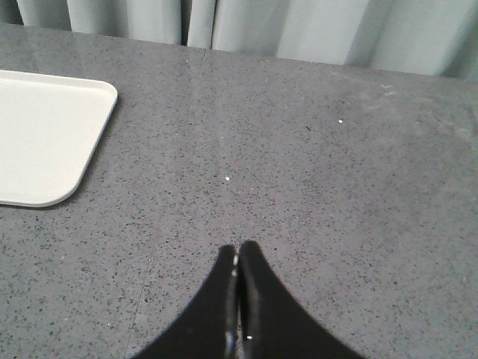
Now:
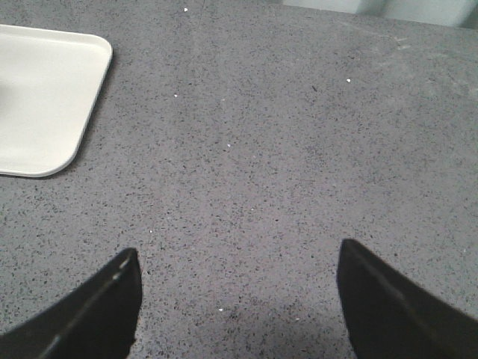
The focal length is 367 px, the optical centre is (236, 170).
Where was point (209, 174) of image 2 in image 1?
[208, 205]
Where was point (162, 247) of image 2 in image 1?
[160, 275]
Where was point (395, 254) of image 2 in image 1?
[395, 282]
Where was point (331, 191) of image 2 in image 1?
[329, 222]
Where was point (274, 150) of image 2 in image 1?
[271, 183]
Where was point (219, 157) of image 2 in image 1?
[218, 189]
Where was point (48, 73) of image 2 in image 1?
[56, 114]
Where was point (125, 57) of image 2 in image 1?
[129, 100]
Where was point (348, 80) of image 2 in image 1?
[340, 121]
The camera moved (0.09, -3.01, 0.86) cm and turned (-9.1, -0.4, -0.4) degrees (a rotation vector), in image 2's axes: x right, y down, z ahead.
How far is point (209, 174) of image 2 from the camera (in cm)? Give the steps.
In image 1: (208, 205)
Lens distortion: small
Corrected for the turn = (208, 205) rotated by (9.1, 0.4, 0.4) degrees = (211, 146)
Shift in y = 146 - 174 = -28 px
Pixels from centre = 146 - 170 = -24 px
Depth = (focal length * move down - pixels from centre * move ahead) / shift = (367 * (-3.01) - (-24) * 0.86) / (-28) = (-1104.67 - (-20.64)) / (-28) = -1084.03 / (-28) = 38.7 cm
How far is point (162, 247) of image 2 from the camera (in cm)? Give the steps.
In image 1: (160, 275)
Lens distortion: small
Corrected for the turn = (160, 275) rotated by (9.1, 0.4, 0.4) degrees = (165, 214)
Shift in y = 214 - 247 = -33 px
Pixels from centre = 214 - 170 = 44 px
Depth = (focal length * move down - pixels from centre * move ahead) / shift = (367 * (-3.01) - 44 * 0.86) / (-33) = (-1104.67 - 37.84) / (-33) = -1142.51 / (-33) = 34.6 cm
